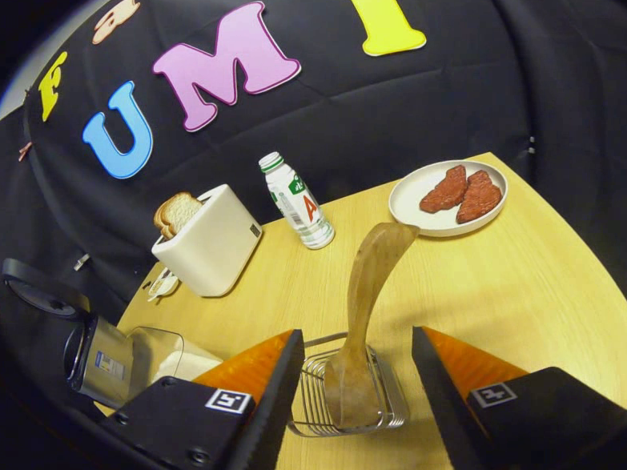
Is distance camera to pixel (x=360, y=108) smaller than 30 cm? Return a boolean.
False
